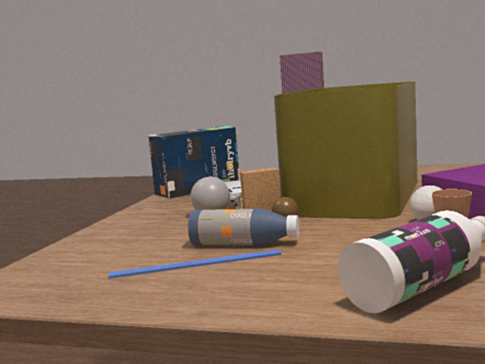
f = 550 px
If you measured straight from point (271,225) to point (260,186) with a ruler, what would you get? Around 15.7 cm.
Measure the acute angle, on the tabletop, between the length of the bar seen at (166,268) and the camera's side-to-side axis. Around 11 degrees.
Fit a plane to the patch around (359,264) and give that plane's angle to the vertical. Around 0 degrees.
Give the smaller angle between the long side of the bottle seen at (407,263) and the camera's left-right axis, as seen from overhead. Around 38 degrees.
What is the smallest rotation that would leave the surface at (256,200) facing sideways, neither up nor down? Around 0 degrees.
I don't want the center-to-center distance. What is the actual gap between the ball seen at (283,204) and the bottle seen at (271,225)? Around 6.5 cm.
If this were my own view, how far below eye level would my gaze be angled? Around 10 degrees.
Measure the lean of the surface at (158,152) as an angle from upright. Around 0 degrees.
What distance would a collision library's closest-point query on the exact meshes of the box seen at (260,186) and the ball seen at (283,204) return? Around 1.5 cm.
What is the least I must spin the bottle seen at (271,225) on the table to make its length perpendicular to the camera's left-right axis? Around 75 degrees.
